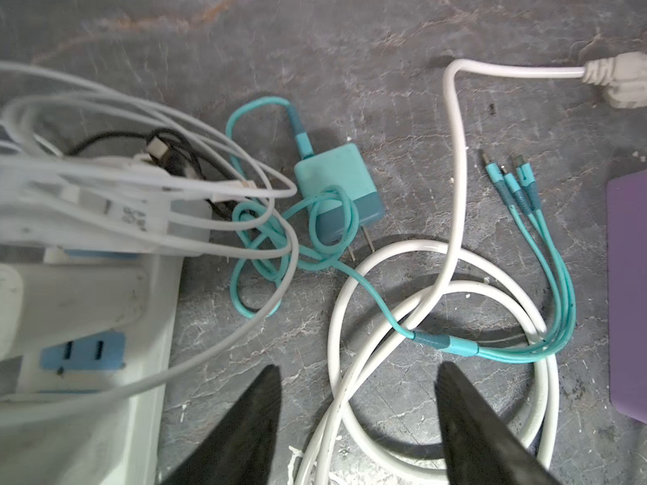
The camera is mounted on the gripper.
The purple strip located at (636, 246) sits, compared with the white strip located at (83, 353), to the right in the photo.
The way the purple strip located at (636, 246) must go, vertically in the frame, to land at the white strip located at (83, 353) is down.
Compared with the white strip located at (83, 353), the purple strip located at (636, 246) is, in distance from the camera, farther.
